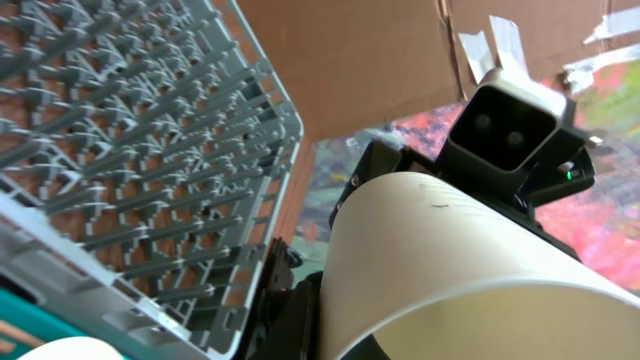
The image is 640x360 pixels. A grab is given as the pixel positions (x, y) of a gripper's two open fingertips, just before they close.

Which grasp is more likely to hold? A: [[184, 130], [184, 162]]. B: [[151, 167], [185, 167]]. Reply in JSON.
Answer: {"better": "B", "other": "misses"}

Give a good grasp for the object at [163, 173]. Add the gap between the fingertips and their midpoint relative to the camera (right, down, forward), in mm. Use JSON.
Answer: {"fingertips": [[171, 186], [173, 151]], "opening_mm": 46, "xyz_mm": [-186, -15, 407]}

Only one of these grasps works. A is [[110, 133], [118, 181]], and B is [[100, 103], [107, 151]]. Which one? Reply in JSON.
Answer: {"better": "A", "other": "finger_hits_object"}

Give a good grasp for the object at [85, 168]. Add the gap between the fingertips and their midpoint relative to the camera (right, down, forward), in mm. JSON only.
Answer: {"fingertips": [[113, 181], [123, 137]], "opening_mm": 52, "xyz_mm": [-214, -23, 341]}

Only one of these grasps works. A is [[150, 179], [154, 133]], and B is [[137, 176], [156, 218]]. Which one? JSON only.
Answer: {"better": "B", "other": "misses"}

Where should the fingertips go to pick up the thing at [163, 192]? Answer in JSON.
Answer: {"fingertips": [[142, 182], [151, 212]]}

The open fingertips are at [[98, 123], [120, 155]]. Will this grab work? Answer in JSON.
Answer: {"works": false, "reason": "misses"}

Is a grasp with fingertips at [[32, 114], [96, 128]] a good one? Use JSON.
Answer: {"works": true}

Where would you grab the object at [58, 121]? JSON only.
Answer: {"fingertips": [[55, 104], [78, 135]]}

